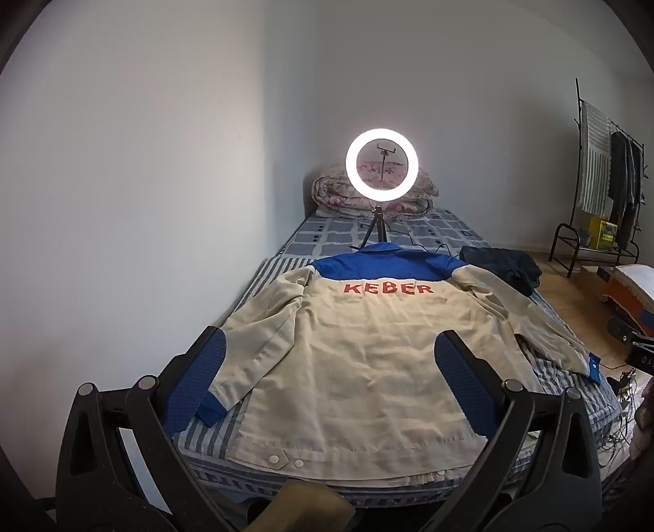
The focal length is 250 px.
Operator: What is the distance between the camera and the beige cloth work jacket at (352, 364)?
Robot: ~477 millimetres
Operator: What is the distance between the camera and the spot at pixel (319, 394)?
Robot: ~409 millimetres
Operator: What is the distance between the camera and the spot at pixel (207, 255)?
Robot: ~555 millimetres
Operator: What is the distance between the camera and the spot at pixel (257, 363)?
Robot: ~458 millimetres
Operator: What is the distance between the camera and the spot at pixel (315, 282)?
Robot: ~773 millimetres
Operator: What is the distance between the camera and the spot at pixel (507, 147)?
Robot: ~1635 millimetres
